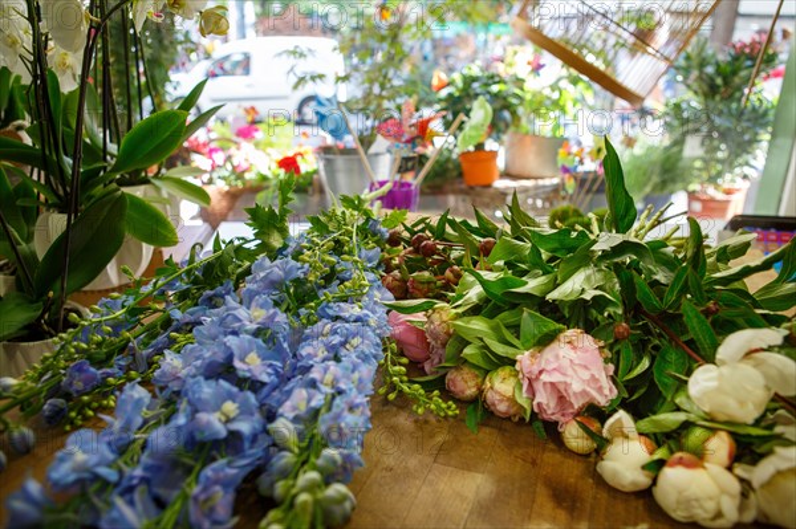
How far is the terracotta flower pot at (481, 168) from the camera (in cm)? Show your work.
Edges: (461, 168), (498, 168)
Physical size ≈ 15.1 cm
Apparent size = 498 − 461 = 37 px
Focal length ≈ 610 px
Depth = focal length × physical size / apparent size = 610 × 15.1 / 37 = 248.9 cm
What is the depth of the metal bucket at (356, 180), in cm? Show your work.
Edges: (318, 168), (390, 168)
Physical size ≈ 21.7 cm
Apparent size = 390 − 318 = 72 px
Depth = focal length × physical size / apparent size = 610 × 21.7 / 72 = 183.8 cm
